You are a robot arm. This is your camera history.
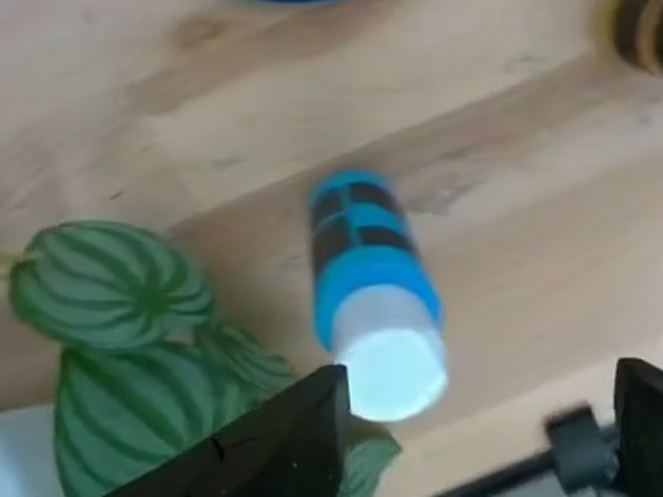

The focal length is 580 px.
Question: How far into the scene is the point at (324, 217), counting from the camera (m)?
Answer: 0.189 meters

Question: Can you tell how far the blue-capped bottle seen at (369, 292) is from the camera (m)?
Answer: 0.143 meters

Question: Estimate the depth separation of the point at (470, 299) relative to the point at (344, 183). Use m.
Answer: 0.035 meters

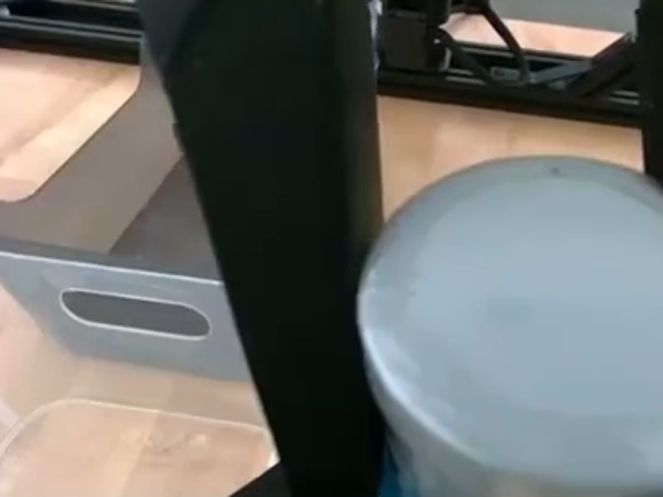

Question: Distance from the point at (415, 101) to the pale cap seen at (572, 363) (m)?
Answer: 0.448 meters

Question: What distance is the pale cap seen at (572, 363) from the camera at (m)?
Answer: 0.037 meters

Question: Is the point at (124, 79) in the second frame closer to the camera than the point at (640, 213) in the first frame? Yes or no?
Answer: No

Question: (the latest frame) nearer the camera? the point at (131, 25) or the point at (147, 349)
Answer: The point at (147, 349)

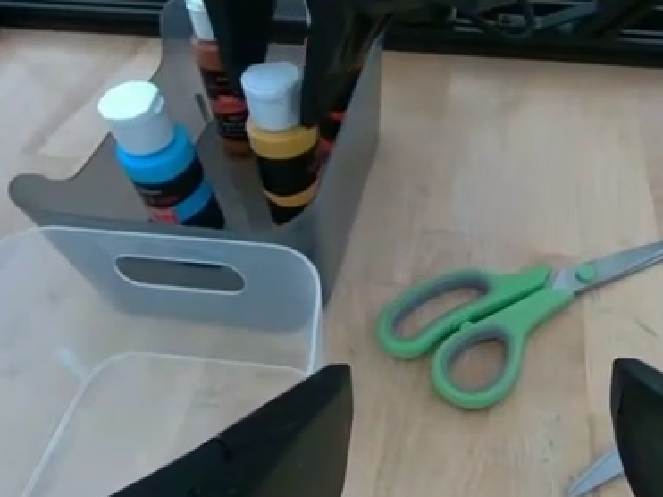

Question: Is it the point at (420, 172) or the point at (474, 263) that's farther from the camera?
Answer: The point at (420, 172)

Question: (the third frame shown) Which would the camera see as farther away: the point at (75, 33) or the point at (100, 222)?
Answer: The point at (75, 33)

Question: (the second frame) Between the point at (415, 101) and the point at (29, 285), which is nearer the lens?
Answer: The point at (29, 285)

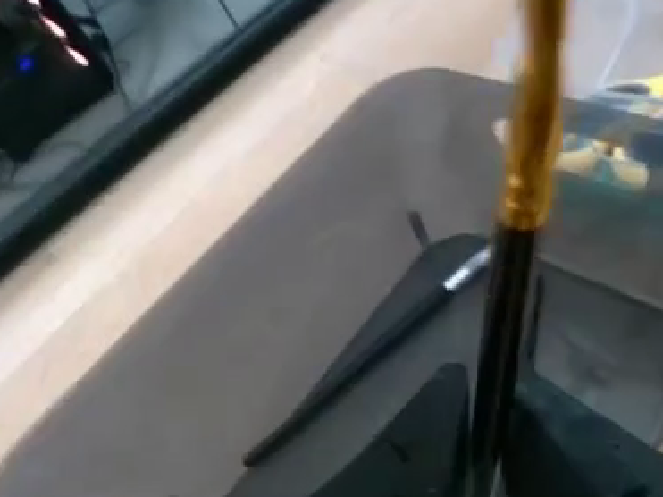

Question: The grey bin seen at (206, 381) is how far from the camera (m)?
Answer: 0.207 meters

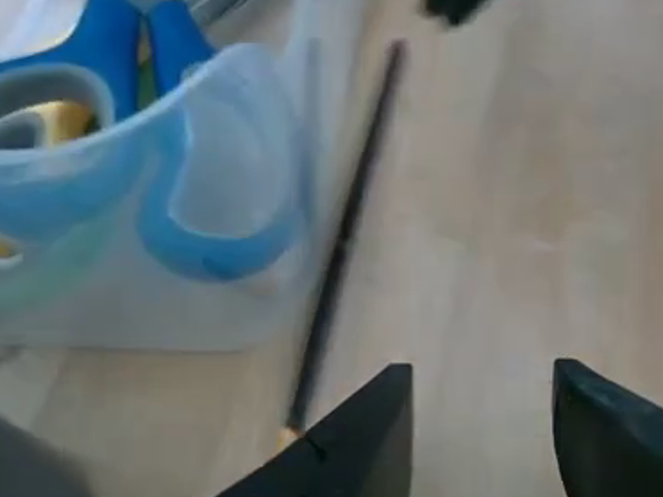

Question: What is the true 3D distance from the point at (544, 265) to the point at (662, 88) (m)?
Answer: 0.080 meters

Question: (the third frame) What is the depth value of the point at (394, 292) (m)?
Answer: 0.316 meters

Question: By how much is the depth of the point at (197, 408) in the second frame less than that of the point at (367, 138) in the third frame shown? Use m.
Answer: 0.088 meters

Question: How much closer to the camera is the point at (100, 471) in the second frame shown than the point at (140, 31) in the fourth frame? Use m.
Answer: 2.538 meters

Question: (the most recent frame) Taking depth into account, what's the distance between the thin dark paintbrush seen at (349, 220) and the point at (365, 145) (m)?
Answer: 0.029 meters

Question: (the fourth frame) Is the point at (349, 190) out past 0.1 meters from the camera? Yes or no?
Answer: Yes

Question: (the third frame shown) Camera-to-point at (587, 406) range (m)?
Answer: 0.254 meters

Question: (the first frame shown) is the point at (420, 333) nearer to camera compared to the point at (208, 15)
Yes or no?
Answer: Yes

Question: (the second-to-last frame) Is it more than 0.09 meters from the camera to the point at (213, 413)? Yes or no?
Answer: Yes

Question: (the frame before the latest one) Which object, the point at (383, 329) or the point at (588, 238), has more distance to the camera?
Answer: The point at (383, 329)

